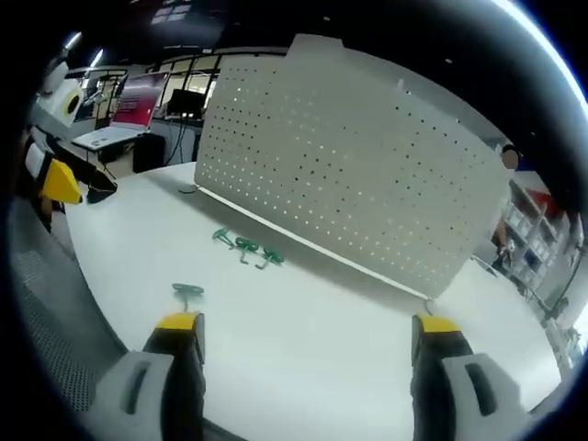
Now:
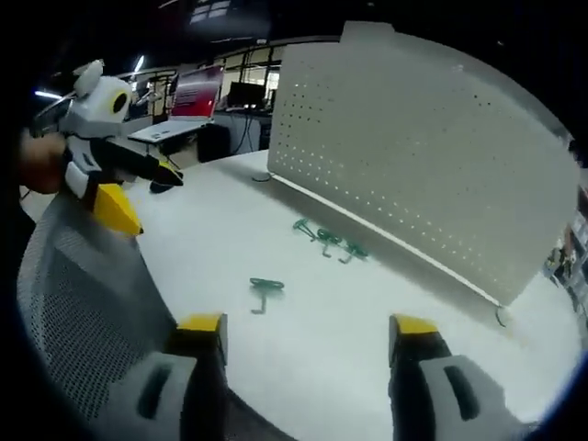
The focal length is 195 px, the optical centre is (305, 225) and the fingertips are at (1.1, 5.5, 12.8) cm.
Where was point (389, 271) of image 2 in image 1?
[305, 274]
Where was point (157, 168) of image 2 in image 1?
[96, 172]
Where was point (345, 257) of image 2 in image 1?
[262, 263]
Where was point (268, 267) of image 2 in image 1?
[189, 272]
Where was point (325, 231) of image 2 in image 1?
[244, 240]
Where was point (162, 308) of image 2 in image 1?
[98, 317]
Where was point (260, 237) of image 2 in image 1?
[183, 246]
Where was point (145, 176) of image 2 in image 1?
[86, 181]
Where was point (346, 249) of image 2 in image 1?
[263, 256]
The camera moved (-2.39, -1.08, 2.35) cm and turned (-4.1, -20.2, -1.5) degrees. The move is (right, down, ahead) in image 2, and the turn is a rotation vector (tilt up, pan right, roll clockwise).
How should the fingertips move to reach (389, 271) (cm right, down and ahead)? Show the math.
Same point in image 1: (305, 274)
Lens distortion: too large to triangulate
Estimated depth ~ 30.2 cm
Right of the camera ~ 14.1 cm
Down from the camera ~ 7.8 cm
From the fingertips = (right, down, depth) - fingertips = (14.1, 7.8, 30.2) - (1.1, 5.5, 12.8) = (13.0, 2.3, 17.4) cm
Is that point where the fingertips would close? no
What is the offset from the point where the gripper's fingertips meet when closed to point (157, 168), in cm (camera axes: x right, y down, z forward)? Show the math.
Same point in image 1: (96, 172)
Lens distortion: too large to triangulate
Estimated depth ~ 18.9 cm
Right of the camera ~ -19.1 cm
Down from the camera ~ -7.4 cm
From the fingertips = (right, down, depth) - fingertips = (-19.1, -7.4, 18.9) - (1.1, 5.5, 12.8) = (-20.2, -12.9, 6.1) cm
Is that point where the fingertips would close? no
